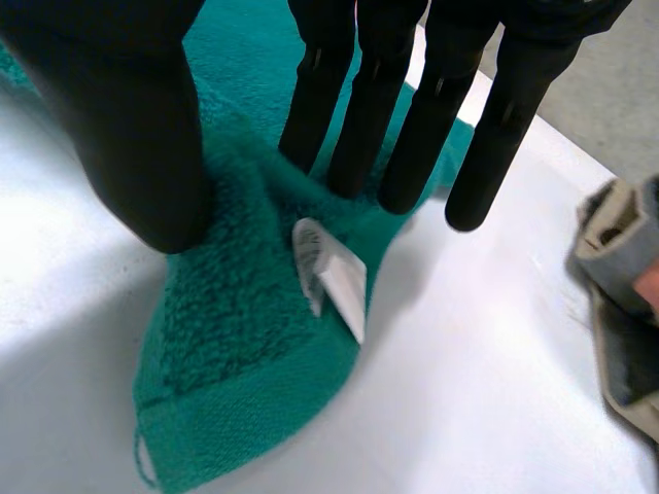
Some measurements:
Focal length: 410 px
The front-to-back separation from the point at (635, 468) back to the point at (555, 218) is one hundred thirty-four millimetres.
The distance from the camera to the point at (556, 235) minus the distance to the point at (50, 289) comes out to one hundred sixty-nine millimetres.
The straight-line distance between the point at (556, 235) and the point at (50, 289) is two hundred ninety-three millimetres.
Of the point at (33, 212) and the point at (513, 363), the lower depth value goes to the point at (33, 212).
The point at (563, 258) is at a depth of two hundred sixty-two millimetres.
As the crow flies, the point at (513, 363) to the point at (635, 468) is sixty-one millimetres.
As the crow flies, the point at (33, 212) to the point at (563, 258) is two hundred eighty-two millimetres.
